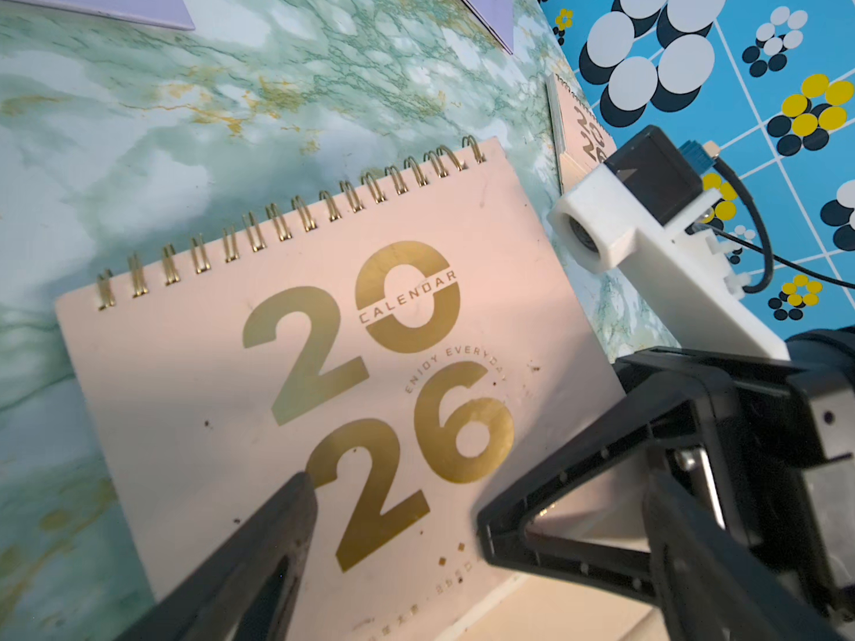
| the central peach-beige spiral-bound calendar at x=186, y=403 above/below tool axis (wrist cam) (cm; use signs: + is up) | 0.3 |
| the central peach-beige spiral-bound calendar at x=186, y=403 forward separation from the fingertips along the gripper's axis (cm) | 2.4 |
| the central peach-beige spiral-bound calendar at x=186, y=403 left-right relation to gripper | left |
